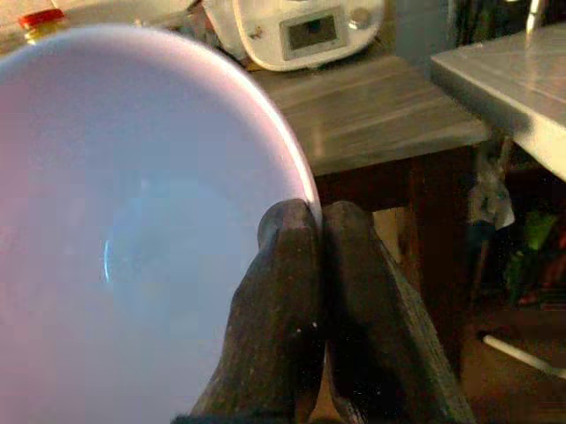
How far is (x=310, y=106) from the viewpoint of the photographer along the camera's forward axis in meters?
0.524

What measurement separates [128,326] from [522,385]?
3.221 feet

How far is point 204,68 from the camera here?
3.89 inches

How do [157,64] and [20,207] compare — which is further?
[20,207]

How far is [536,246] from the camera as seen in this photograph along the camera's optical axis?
0.823 metres

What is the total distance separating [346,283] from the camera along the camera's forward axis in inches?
2.55

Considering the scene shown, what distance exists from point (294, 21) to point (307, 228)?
681 mm

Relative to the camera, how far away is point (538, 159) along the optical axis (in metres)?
0.296

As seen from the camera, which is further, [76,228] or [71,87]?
[76,228]

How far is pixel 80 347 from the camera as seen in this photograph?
0.136 metres

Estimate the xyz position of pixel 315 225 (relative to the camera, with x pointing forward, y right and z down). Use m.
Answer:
(0.085, 0.008, 0.004)

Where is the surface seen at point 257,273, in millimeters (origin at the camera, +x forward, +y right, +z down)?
(67, -5, 12)

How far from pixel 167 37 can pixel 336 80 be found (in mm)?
539

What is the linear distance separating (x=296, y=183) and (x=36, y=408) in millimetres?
125

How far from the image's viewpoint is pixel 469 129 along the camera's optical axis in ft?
1.072

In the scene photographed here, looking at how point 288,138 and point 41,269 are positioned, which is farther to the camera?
point 41,269

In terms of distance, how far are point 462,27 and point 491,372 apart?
2.585ft

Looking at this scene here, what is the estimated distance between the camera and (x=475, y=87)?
422mm

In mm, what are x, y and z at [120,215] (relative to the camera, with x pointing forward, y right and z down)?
(140, -63, 3)

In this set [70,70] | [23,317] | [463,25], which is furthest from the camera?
[463,25]

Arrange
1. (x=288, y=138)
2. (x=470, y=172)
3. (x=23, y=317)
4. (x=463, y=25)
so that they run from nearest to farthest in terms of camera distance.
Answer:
1. (x=288, y=138)
2. (x=23, y=317)
3. (x=470, y=172)
4. (x=463, y=25)

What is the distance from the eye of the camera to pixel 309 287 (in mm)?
63

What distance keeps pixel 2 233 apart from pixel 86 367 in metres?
0.059
